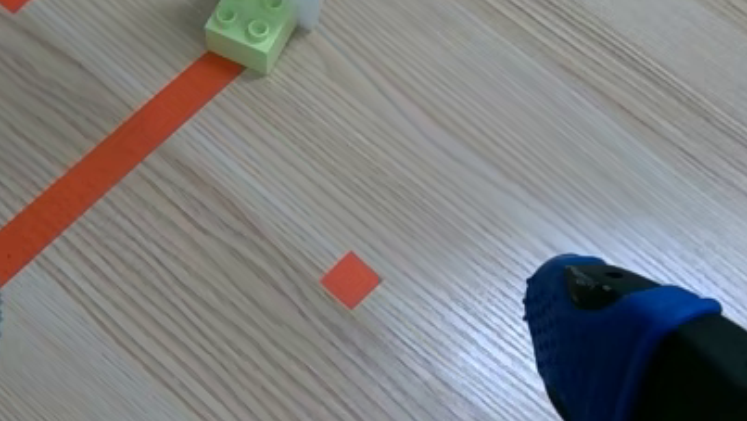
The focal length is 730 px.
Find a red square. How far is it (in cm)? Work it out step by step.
Pixel: (351, 279)
Edge pixels: (334, 264), (366, 297)
Apparent span = √((366 - 334)² + (297 - 264)²) = 46 px
Real span ≈ 2.0 cm
Depth = focal length × real span / apparent span = 730 × 2.0 / 46 = 31.7 cm
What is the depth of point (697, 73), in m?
0.367
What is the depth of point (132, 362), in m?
0.295
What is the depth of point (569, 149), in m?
0.346
